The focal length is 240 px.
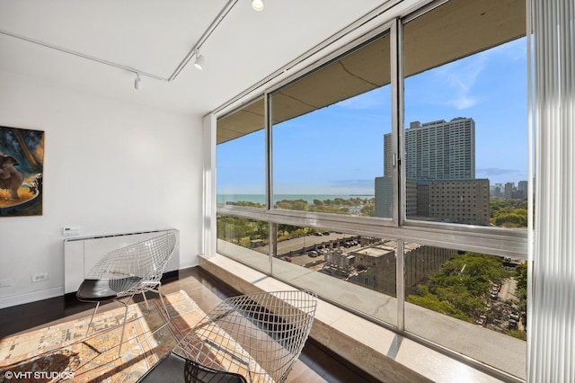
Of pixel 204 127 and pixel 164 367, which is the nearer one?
pixel 164 367

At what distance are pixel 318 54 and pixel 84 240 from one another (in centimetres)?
366

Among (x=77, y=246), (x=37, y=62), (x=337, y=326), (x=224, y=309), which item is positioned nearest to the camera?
(x=224, y=309)

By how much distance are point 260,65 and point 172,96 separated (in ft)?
5.19

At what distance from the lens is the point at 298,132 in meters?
2.87

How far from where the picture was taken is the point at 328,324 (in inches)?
83.3

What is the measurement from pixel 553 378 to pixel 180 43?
3.39 m

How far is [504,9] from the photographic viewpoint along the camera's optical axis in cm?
149

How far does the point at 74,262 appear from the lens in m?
3.13

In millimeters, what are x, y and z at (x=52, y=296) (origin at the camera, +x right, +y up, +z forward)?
(-3030, -1350, 3158)

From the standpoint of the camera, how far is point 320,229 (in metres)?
2.61

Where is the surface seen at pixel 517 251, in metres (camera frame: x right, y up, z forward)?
(1.29, -0.34, 1.38)

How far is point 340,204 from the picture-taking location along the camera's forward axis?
2.40 m

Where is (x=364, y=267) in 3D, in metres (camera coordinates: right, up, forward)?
(0.69, -0.68, 2.21)

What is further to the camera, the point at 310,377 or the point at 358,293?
the point at 358,293

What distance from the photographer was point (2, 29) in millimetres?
2074

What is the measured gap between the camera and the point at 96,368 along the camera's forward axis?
6.21ft

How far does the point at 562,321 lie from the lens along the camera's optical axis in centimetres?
112

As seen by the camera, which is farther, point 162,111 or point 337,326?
point 162,111

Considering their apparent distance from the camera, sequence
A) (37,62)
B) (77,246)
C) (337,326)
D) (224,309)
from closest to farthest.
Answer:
(224,309), (337,326), (37,62), (77,246)

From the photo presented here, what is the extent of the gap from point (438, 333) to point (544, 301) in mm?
769

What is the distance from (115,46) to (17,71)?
5.33 ft

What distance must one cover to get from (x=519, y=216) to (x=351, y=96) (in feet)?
5.06
